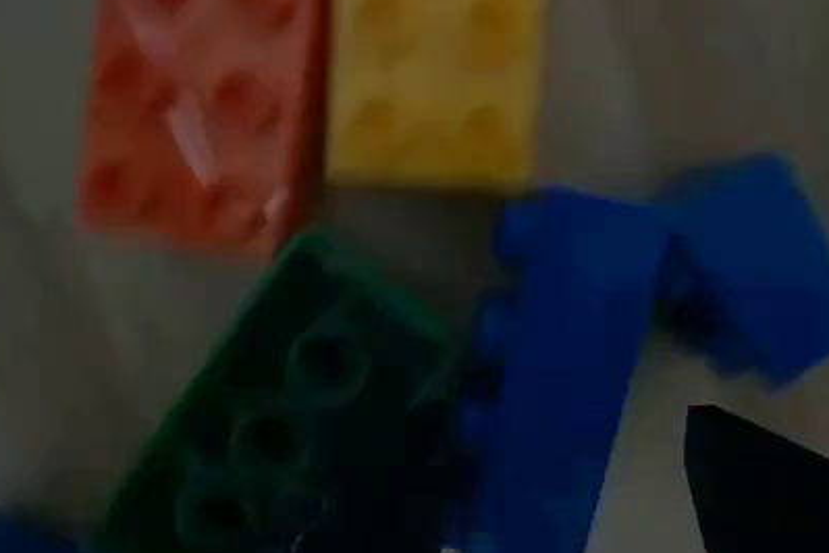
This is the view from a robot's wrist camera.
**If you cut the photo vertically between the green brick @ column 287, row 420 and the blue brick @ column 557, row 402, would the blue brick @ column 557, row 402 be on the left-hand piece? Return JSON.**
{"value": "no"}

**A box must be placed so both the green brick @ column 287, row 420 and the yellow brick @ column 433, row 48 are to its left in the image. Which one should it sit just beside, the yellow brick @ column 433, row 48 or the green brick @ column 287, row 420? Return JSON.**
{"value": "the yellow brick"}

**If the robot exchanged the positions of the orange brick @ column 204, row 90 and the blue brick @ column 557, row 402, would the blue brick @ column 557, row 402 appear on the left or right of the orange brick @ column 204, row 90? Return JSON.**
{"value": "left"}

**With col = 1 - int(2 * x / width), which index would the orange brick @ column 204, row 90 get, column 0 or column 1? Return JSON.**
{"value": "column 1"}

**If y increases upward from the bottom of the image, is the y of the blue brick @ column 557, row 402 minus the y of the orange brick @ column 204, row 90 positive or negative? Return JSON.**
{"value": "negative"}

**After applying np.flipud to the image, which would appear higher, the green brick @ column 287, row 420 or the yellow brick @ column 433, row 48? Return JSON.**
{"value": "the green brick"}

